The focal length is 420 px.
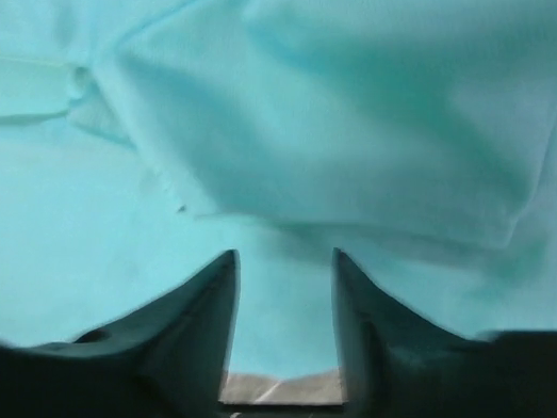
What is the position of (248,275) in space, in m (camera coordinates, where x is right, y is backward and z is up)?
(-0.014, -0.197, -0.031)

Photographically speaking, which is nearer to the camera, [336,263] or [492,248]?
[336,263]

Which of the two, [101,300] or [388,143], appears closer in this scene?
[388,143]

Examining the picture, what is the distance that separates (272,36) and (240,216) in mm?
76

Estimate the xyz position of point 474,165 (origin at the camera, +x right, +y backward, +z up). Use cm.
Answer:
(7.8, -16.2, 1.7)

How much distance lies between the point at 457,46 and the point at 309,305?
0.423 ft

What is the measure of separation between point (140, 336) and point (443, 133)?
128 mm

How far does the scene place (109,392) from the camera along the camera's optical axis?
2.04 inches

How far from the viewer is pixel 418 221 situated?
0.562 ft

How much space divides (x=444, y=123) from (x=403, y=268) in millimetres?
71

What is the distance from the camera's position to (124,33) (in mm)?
153

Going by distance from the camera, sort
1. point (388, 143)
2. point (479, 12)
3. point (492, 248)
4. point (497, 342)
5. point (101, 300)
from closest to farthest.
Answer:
point (497, 342) < point (479, 12) < point (388, 143) < point (492, 248) < point (101, 300)

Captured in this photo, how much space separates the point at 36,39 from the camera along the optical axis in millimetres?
160

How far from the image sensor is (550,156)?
16.7cm

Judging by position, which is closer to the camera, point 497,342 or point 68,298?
point 497,342

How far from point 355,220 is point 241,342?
92 mm

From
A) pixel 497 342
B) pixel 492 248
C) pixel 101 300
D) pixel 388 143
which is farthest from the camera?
pixel 101 300

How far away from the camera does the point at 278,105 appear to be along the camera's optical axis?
153mm

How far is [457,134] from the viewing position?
15.5 centimetres

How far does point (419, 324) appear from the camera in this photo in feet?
0.269

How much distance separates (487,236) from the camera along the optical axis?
18.1cm

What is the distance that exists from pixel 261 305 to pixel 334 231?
0.174 ft

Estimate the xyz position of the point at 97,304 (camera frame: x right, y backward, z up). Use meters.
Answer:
(-0.089, -0.209, -0.047)
